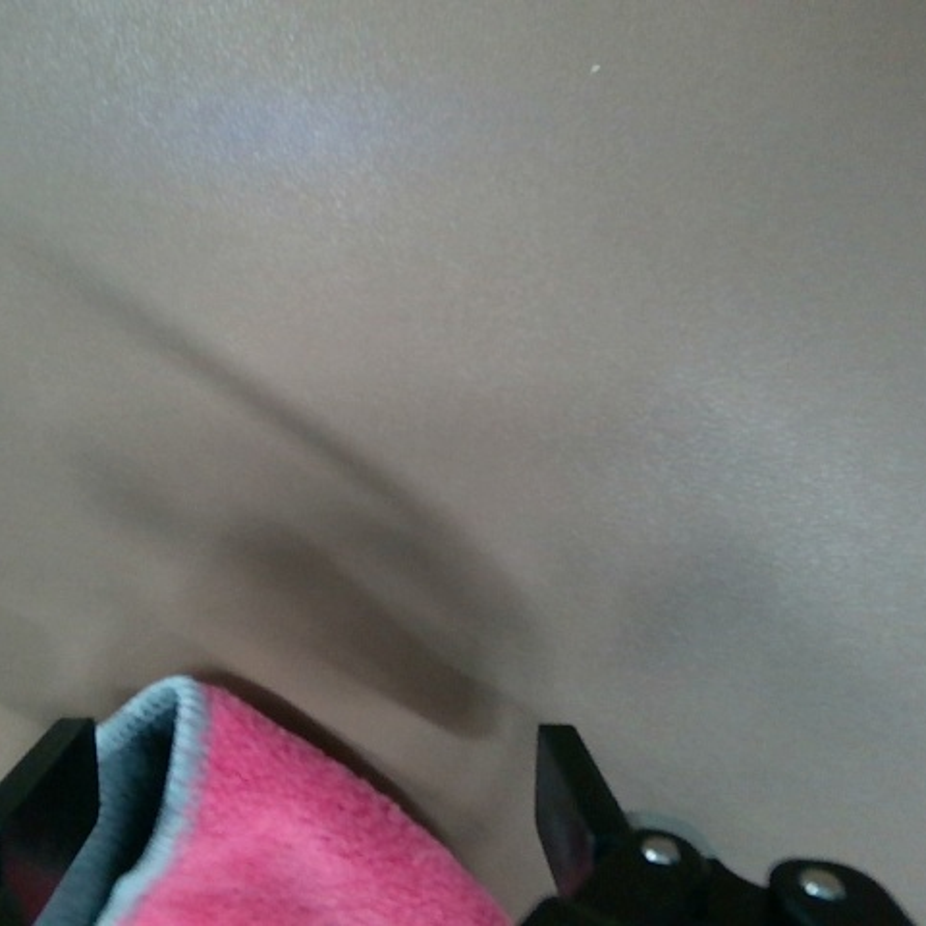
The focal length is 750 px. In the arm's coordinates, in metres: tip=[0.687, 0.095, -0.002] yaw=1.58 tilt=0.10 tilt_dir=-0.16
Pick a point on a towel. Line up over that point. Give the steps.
Towel: at (234, 824)
Going straight down, the gripper lands at: (324, 737)
Error right in the image ≈ -0.015 m
Error up in the image ≈ -0.003 m
Image right, in the arm's axes = (cos(yaw), sin(yaw)) = (cos(1.58), sin(1.58)) = (-0.009, 1.000)
Image up, in the arm's axes = (-sin(yaw), cos(yaw)) = (-1.000, -0.009)
Move = error right × image right + error up × image up = -0.015 × (-0.009, 1.000) + (-0.003) × (-1.000, -0.009) = (0.003, -0.015) m
New position = tip + move = (0.687, 0.095) + (0.003, -0.015) = (0.690, 0.080) m
Distance to move = √(0.003² + (-0.015)²) = 0.015 m
Lined up before the move (within 0.02 m)? 0.015 < 0.02, so yes
